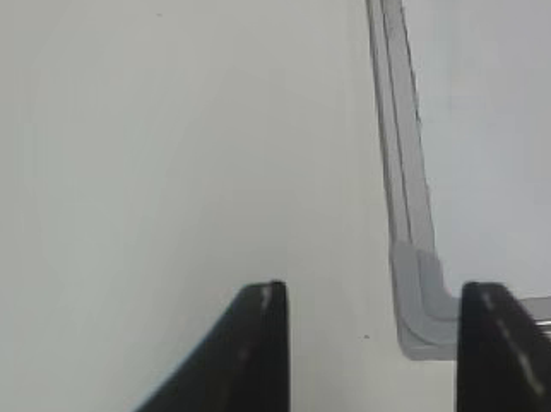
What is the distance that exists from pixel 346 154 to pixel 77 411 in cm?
17.8

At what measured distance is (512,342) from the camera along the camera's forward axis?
0.10 m

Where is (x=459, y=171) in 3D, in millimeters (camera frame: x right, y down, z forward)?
(94, -17, 426)

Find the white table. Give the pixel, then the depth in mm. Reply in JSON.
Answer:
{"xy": [101, 81], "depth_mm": 489}

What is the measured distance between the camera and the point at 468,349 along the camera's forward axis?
0.345 ft

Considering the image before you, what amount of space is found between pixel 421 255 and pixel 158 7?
233 mm

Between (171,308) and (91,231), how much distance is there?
0.06 m

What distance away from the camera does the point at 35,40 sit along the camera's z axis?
51.2 cm

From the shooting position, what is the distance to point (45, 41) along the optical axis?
510mm

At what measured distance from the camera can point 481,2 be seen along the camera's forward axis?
48.5 cm

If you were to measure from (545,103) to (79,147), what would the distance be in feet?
0.83

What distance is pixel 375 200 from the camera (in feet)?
1.40

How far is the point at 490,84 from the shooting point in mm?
452

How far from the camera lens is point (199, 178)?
0.45 meters

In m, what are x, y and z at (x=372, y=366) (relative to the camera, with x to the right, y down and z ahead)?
(0.043, 0.071, 0.382)
